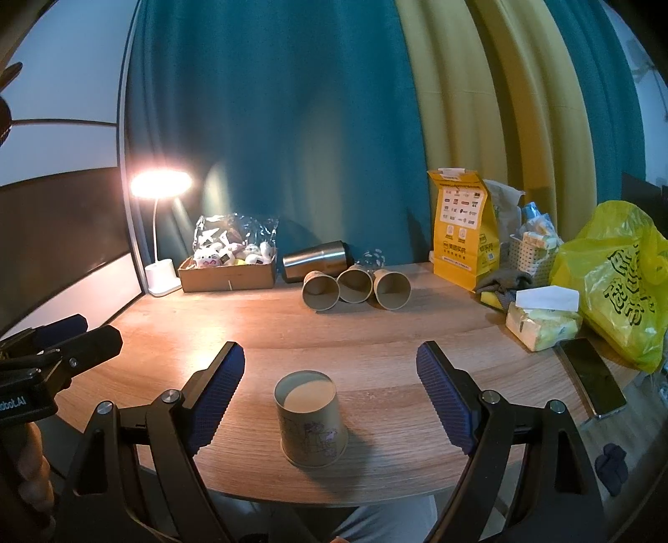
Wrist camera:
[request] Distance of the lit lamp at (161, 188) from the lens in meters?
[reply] The camera is 0.525 m from the lit lamp at (161, 188).
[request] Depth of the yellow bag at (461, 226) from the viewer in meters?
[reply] I'd say 0.504 m.
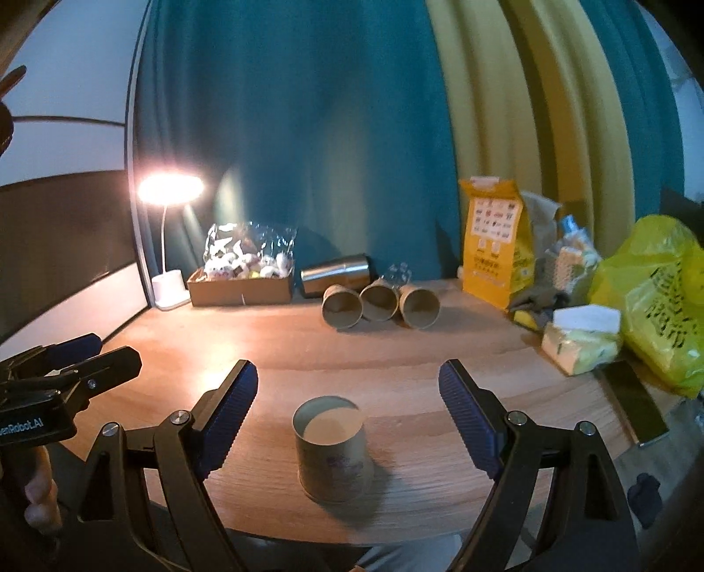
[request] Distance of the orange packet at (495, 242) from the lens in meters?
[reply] The camera is 0.487 m from the orange packet at (495, 242).
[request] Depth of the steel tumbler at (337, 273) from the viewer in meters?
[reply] I'd say 0.610 m.
